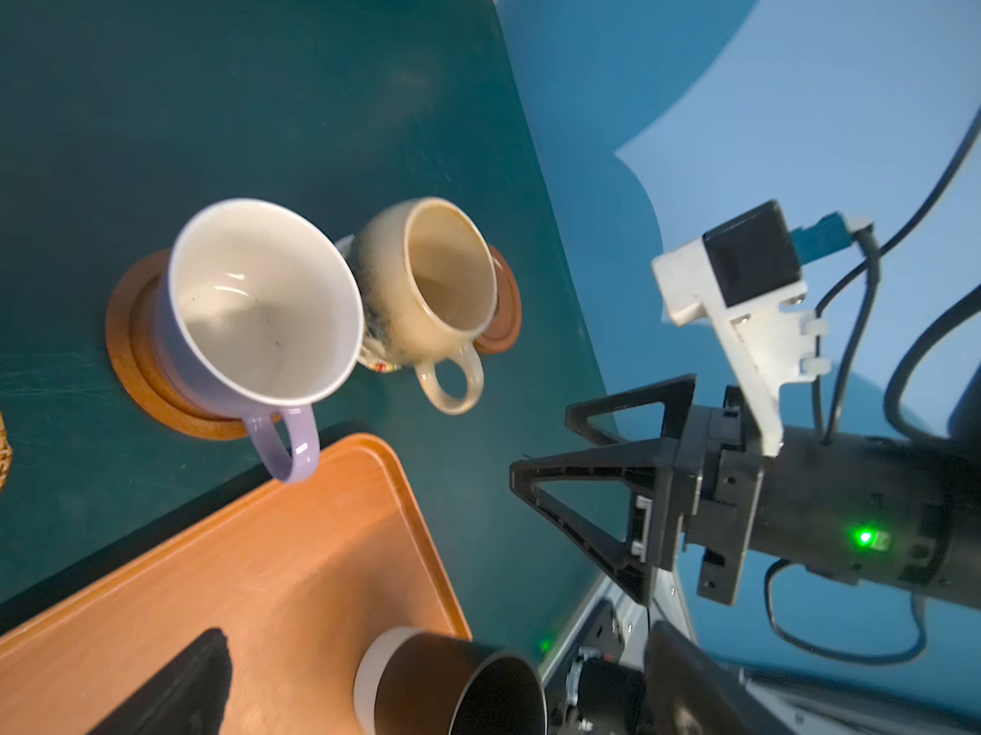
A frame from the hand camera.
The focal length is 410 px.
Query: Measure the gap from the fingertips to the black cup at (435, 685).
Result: 6.7 in.
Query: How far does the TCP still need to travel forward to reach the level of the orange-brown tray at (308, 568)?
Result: 5.3 in.
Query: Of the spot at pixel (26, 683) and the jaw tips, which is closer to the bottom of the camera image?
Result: The spot at pixel (26, 683).
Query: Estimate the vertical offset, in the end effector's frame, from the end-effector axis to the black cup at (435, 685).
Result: Down 5.9 in.
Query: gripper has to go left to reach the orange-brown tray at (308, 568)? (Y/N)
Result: Y.
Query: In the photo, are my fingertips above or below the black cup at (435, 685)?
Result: Above.
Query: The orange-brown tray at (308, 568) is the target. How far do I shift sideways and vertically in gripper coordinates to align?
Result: Left 3.2 in, down 4.8 in.
